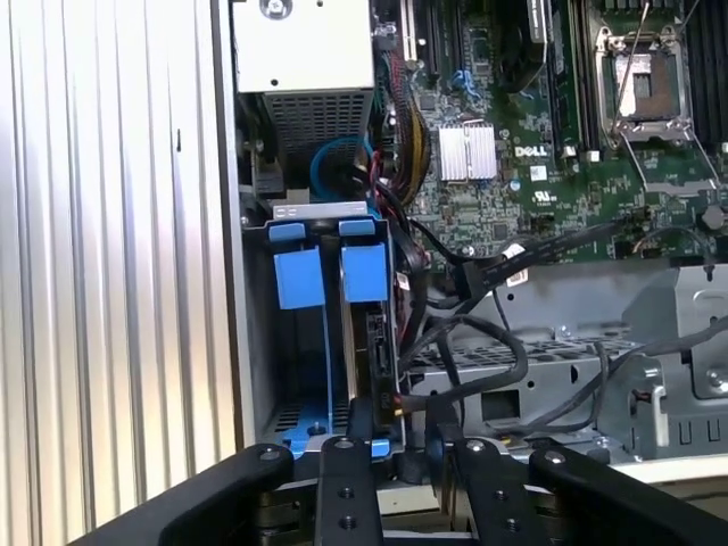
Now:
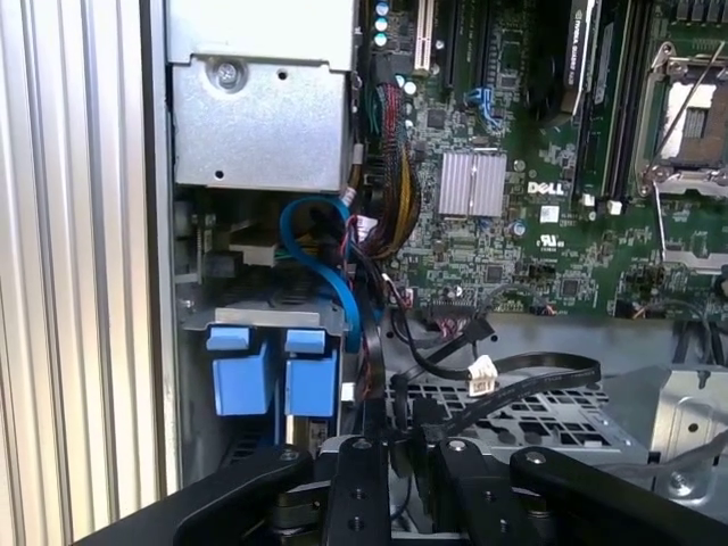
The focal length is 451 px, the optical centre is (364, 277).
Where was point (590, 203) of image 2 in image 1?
[572, 153]
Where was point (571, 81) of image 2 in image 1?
[537, 36]
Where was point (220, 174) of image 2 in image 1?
[275, 82]
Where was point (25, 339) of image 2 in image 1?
[56, 352]
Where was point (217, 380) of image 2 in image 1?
[279, 273]
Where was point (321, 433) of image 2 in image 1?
[378, 324]
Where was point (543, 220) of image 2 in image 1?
[533, 178]
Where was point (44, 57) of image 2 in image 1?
[84, 91]
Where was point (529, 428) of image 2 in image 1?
[563, 353]
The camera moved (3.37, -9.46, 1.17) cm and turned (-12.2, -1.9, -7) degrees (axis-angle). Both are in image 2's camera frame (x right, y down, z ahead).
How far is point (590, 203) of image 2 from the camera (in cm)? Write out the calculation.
Match in image 1: (572, 153)
Lens distortion: small
Corrected for the turn = (572, 153) rotated by (12.2, 1.9, 7) degrees = (630, 70)
Parallax in y = 70 - 203 = -133 px
Pixels from centre = 70 - 277 = -207 px
Depth = (focal length · move down - pixels from centre · move ahead) / parallax = (451 · (-9.46) - (-207) · 1.17) / (-133) = (-4266.46 - (-242.19)) / (-133) = -4024.27 / (-133) = 30.3 cm
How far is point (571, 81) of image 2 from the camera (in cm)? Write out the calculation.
Match in image 1: (537, 36)
Lens distortion: small
Corrected for the turn = (537, 36) rotated by (12.2, 1.9, 7) degrees = (622, -81)
Parallax in y = -81 - 81 = -162 px
Pixels from centre = -81 - 277 = -358 px
Depth = (focal length · move down - pixels from centre · move ahead) / parallax = (451 · (-9.46) - (-358) · 1.17) / (-162) = (-4266.46 - (-418.86)) / (-162) = -3847.6 / (-162) = 23.8 cm
